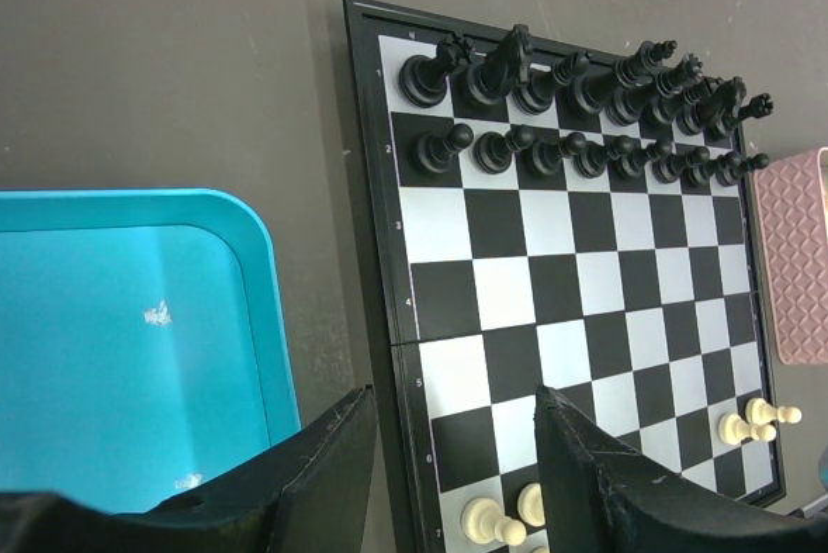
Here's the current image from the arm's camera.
### Which side of the frame, right or left, is free of the pink tray at (801, 261)?
Left.

### If a crop mistakenly cut the part of the blue tray at (134, 345) out of the photo, which half was kept, left or right?
Right.

